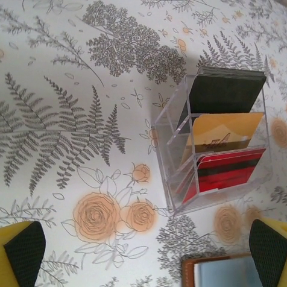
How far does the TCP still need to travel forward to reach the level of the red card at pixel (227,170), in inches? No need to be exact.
Around 5 inches forward.

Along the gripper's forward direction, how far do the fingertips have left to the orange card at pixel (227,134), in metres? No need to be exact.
0.14 metres ahead.

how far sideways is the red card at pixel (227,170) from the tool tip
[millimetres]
Probably 79 millimetres to the right.

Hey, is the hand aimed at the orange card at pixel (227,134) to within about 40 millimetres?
nope

